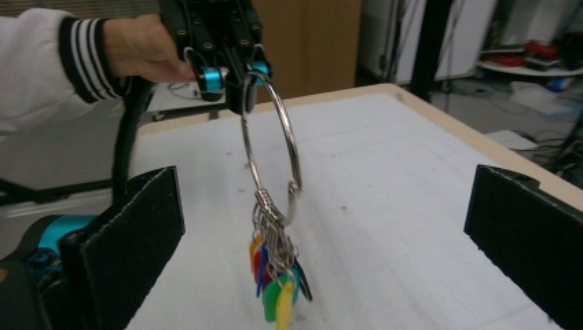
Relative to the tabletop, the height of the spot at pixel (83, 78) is 16 cm.
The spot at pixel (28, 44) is 20 cm above the tabletop.
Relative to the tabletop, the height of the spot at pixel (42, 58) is 19 cm.
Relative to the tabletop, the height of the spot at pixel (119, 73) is 16 cm.
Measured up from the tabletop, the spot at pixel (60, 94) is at 15 cm.
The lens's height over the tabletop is 25 cm.
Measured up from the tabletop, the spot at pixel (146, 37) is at 20 cm.
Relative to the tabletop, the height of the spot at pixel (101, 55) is 18 cm.
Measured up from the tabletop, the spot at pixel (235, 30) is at 21 cm.
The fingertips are 18 cm off the tabletop.
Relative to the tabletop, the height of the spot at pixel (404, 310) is 0 cm.
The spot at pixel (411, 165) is 0 cm above the tabletop.
